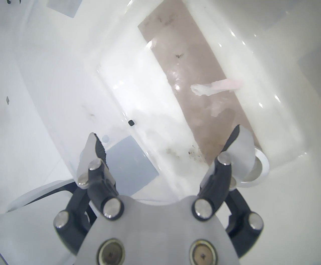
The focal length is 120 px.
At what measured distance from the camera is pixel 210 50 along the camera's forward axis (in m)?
0.13

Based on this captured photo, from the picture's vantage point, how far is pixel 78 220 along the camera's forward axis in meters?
0.06

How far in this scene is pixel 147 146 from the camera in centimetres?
18.3

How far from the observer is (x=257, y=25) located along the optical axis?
106mm

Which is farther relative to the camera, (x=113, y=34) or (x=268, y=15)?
(x=113, y=34)

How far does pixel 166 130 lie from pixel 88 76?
162 mm

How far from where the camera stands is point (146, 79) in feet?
0.53

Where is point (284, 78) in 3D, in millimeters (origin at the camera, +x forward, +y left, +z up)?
(108, -120, 47)

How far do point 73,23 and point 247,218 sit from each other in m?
0.33

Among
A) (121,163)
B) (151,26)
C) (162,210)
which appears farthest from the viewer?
(121,163)

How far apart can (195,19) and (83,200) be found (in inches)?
7.61

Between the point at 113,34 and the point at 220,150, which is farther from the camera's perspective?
the point at 113,34

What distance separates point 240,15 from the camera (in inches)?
4.31

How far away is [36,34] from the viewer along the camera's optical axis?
23.7 cm

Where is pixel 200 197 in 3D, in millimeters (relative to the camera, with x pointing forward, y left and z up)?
(61, -21, -36)

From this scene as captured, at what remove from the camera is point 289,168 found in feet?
0.39

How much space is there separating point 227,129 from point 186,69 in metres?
0.09
